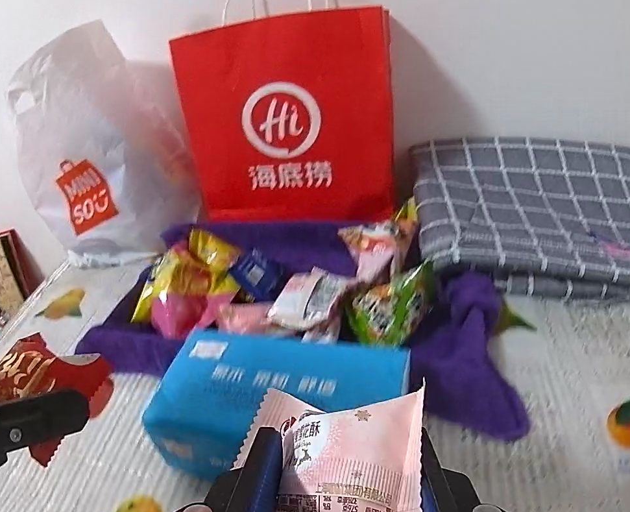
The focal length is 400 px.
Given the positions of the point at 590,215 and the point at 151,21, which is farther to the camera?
the point at 151,21

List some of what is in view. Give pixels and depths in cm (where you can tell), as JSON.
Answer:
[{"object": "blue tissue pack", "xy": [265, 381]}, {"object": "pale pink snack packet", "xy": [340, 465], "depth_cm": 9.0}]

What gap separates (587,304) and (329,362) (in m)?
0.280

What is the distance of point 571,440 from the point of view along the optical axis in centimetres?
21.4

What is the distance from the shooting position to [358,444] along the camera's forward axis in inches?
3.67

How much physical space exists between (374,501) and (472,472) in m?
0.173

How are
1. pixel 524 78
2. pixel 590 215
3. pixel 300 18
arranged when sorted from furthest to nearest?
pixel 524 78, pixel 590 215, pixel 300 18

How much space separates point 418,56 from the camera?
1.461 feet

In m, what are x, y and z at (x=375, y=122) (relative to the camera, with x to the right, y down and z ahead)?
(0.060, -0.139, 0.394)

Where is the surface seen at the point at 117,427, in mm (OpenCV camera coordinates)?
(-164, 130, 274)

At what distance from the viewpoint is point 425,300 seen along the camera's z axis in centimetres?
31.4

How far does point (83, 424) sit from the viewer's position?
0.134 metres

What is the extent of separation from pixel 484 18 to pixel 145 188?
0.458m

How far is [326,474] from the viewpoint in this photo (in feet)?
0.291

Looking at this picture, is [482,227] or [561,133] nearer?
[482,227]

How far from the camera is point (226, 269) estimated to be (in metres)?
0.384

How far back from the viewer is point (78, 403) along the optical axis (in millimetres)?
134

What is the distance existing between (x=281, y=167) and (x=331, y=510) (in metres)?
0.394
